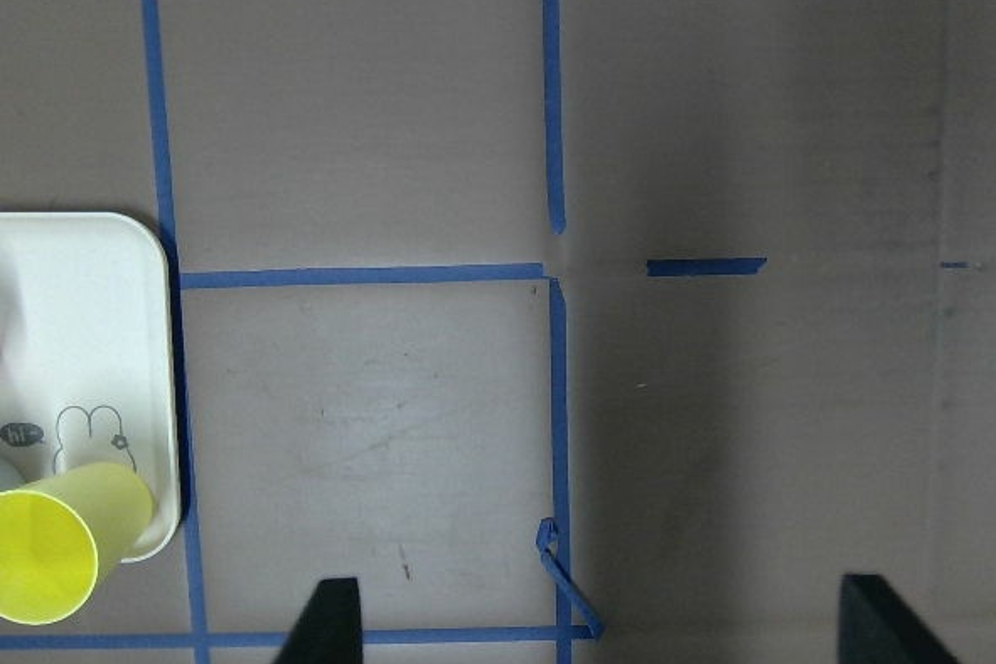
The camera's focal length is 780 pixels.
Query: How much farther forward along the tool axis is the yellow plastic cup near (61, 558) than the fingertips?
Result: 30 cm
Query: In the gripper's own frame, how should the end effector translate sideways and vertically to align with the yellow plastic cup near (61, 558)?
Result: left 30 cm, down 13 cm
